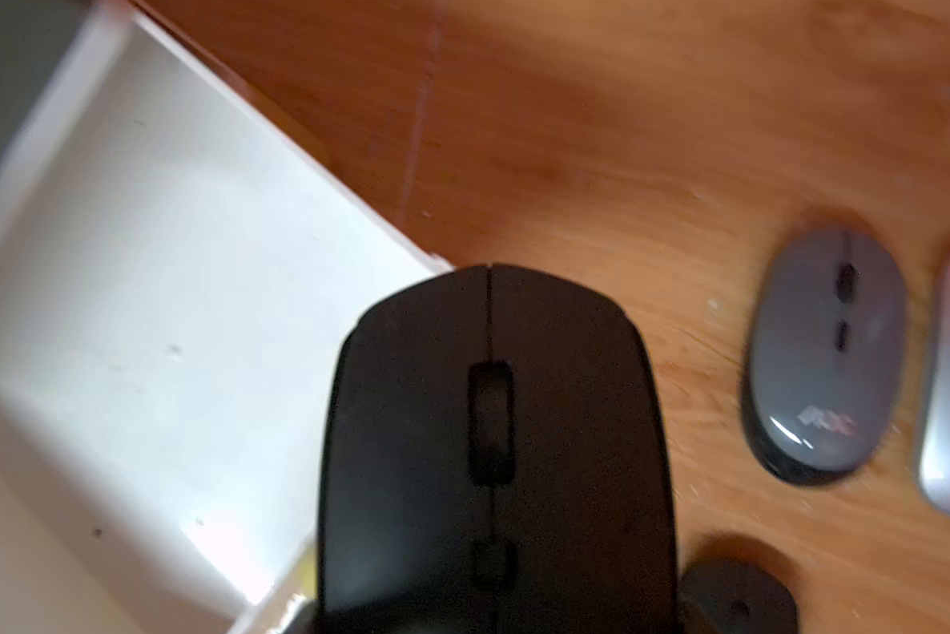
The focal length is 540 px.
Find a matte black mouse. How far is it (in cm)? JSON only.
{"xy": [499, 559], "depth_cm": 7.8}
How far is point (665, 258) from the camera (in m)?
0.268
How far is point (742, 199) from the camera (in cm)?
26.2
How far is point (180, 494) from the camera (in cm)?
22.2
